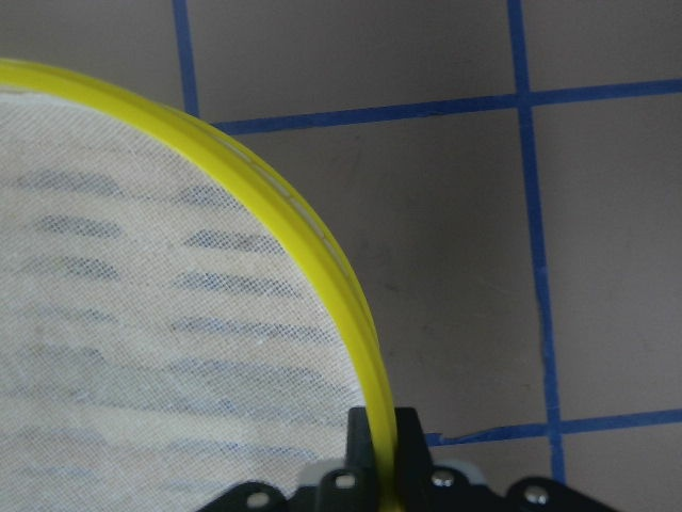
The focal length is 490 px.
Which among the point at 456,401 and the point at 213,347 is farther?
the point at 456,401

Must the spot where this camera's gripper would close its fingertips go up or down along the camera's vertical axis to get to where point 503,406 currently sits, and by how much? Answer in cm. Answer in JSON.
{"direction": "down", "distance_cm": 5.3}

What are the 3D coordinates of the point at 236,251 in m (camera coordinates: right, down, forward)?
(-0.035, 0.000, 0.153)

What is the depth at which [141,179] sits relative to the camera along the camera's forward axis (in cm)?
15.0

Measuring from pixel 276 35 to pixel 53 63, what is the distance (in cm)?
16.1

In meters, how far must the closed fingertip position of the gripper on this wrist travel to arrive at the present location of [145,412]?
0.08

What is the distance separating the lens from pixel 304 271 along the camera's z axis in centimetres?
11.6

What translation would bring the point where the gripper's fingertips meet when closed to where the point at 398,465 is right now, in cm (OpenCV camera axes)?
(0.2, -0.4, -3.0)

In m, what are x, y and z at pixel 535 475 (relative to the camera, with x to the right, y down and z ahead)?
(0.142, 0.169, 0.372)

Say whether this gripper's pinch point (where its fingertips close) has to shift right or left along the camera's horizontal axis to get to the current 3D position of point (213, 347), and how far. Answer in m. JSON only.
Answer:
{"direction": "left", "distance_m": 0.055}

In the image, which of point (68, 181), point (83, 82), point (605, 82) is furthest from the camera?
point (605, 82)

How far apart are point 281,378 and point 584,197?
28.5 centimetres

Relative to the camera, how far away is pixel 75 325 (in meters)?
0.17

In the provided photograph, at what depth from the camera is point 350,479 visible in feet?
0.37

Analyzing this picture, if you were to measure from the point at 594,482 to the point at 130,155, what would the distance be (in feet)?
1.26

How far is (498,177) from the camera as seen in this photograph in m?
0.35

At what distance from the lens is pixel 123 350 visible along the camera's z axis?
0.17 metres

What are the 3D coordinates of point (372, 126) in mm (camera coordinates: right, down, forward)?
(18, -90, 351)

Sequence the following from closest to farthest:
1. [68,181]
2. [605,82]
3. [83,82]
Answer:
[83,82], [68,181], [605,82]

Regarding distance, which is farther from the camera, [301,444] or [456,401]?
[456,401]

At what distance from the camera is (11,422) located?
6.62 inches

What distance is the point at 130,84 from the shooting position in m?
0.35

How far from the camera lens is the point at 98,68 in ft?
1.15

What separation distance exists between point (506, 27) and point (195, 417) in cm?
32.6

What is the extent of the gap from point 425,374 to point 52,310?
0.26 metres

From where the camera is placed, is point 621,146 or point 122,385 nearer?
point 122,385

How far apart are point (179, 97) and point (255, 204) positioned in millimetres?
278
